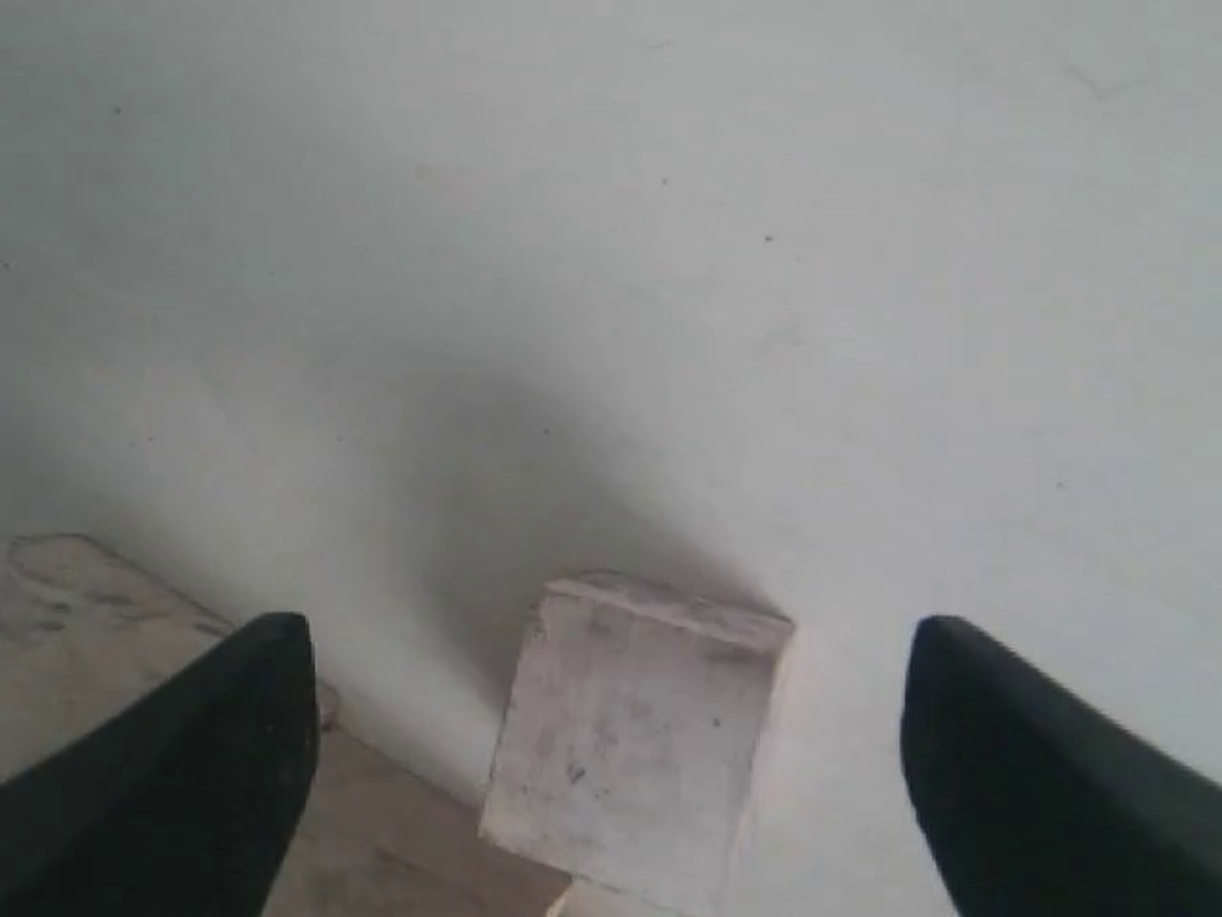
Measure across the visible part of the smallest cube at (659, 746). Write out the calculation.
True span ≈ 3.6 cm
Opposite edges: (508, 708), (754, 770)
Span in the image = √((754 − 508)² + (770 − 708)²) = 254 px
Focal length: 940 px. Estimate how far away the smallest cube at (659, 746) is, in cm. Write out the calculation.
Distance from the camera = focal length × true span ÷ span in the image = 940 × 3.6 ÷ 254 = 13.3 cm
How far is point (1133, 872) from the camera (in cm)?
7.3
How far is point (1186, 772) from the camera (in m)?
0.08
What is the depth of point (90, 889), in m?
0.07
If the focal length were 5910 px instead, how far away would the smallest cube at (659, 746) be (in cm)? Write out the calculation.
Distance from the camera = focal length × true span ÷ span in the image = 5910 × 3.6 ÷ 254 = 83.8 cm
